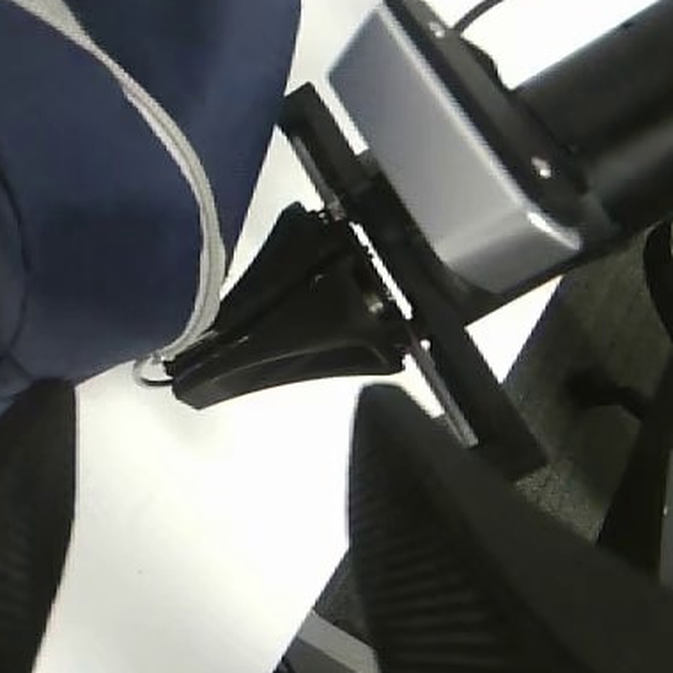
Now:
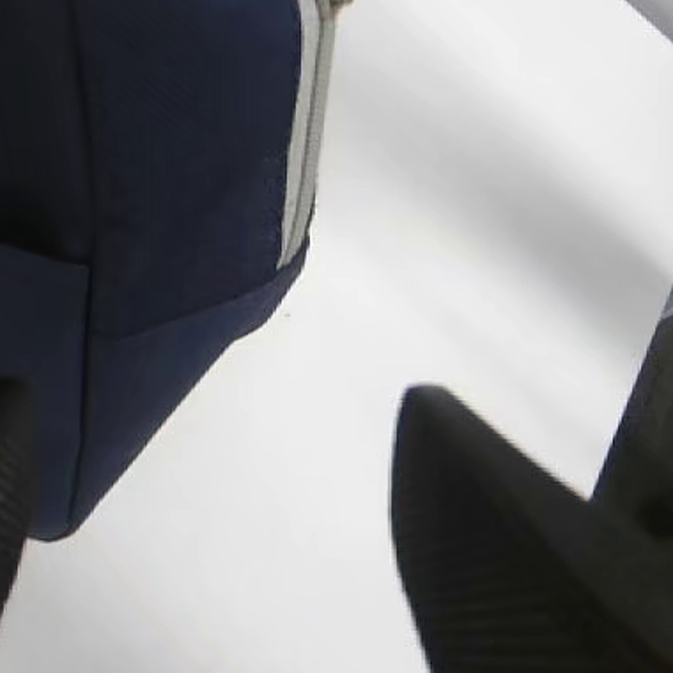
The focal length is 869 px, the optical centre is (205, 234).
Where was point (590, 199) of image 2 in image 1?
hidden
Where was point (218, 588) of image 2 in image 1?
[154, 452]
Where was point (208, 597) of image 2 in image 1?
[144, 459]
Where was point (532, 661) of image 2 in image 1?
on the gripper
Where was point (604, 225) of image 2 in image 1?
hidden
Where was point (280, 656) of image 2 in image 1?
[205, 511]
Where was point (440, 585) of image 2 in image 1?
on the gripper
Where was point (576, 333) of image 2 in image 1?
hidden
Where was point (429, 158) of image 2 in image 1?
hidden
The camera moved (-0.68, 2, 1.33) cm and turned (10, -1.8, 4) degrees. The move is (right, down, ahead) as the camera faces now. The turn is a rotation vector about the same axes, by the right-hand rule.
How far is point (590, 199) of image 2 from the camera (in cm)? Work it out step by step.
Same point in image 1: hidden, so can't triangulate
Estimated depth ≈ 51.9 cm
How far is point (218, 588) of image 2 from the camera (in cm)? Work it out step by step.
Same point in image 1: (154, 452)
Lens distortion: small
With the camera's turn undone = (154, 452) rotated by (-10, 1.8, -4) degrees = (201, 624)
Shift in y = 624 - 588 = 36 px
Pixels from centre = 624 - 234 = 390 px
Depth = (focal length · move down - pixels from centre · move ahead) / shift = (869 · 2 - 390 · 1.33) / 36 = (1738 - 518.7) / 36 = 1219.3 / 36 = 33.9 cm
